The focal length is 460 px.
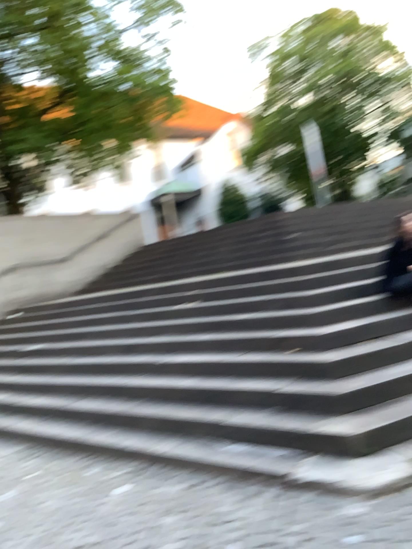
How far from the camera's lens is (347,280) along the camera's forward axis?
4.95m

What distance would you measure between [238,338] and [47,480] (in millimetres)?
2080

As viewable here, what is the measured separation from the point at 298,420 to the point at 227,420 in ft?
2.02

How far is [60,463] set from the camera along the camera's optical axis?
152 inches

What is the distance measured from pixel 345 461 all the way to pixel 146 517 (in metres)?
1.26

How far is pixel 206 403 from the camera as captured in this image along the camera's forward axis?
3.94m

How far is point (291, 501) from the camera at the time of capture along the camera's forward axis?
262cm

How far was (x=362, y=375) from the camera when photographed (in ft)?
11.3

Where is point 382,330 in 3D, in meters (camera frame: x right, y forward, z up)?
(1.55, 4.05, -0.54)

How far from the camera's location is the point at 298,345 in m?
4.13

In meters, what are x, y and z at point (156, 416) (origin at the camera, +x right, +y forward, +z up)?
(-0.43, 4.14, -1.32)

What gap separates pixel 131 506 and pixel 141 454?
0.71 m

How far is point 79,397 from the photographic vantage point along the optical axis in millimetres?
4867

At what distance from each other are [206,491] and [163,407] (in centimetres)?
133

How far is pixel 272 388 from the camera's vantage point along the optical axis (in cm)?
365

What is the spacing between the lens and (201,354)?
4609mm

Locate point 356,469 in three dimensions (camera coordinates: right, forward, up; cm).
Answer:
(89, 272, -119)
